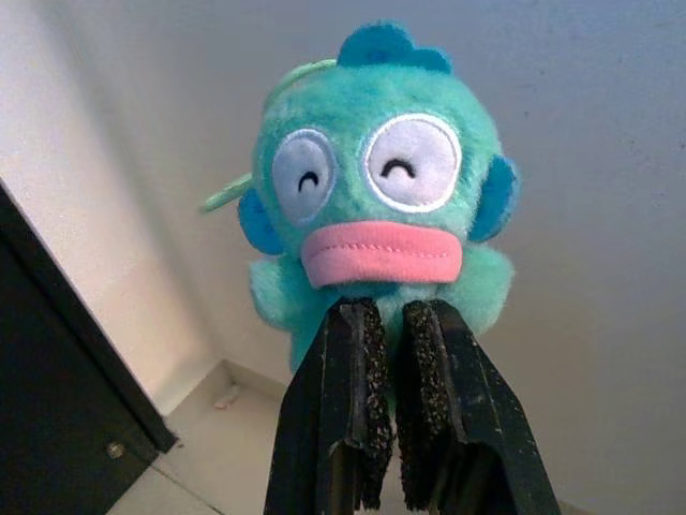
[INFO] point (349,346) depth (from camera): 7.9 centimeters.
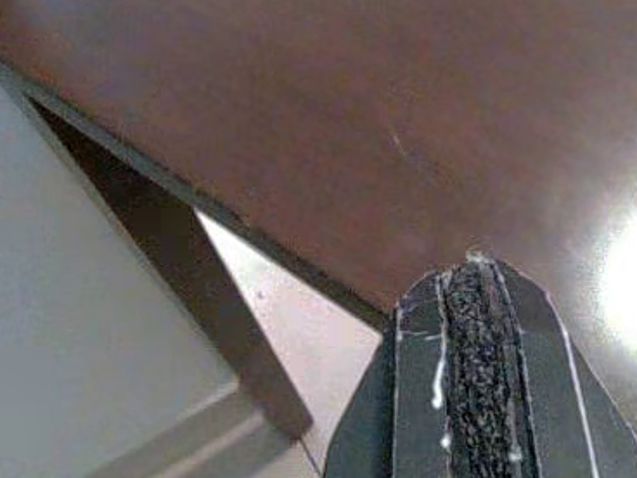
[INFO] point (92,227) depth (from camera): 50.4 centimeters.
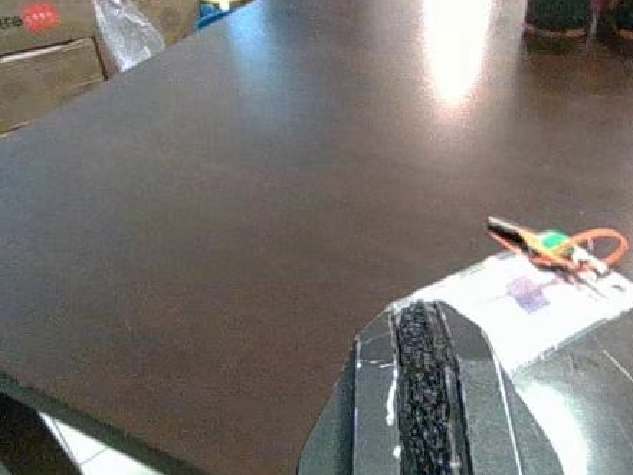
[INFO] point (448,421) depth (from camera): 7.4 centimeters.
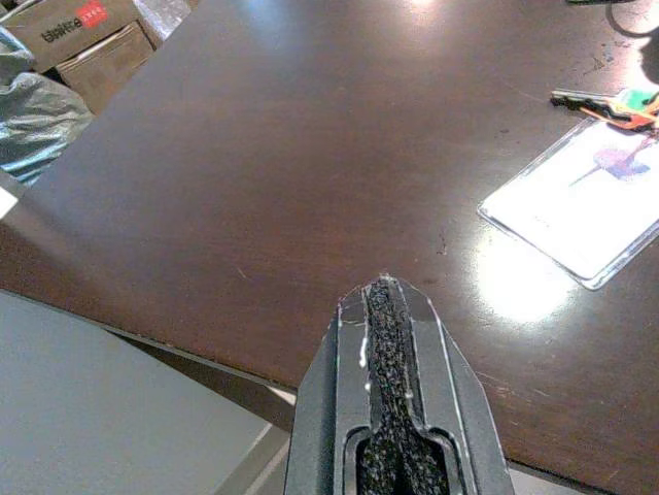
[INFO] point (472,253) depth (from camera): 18.4 centimeters.
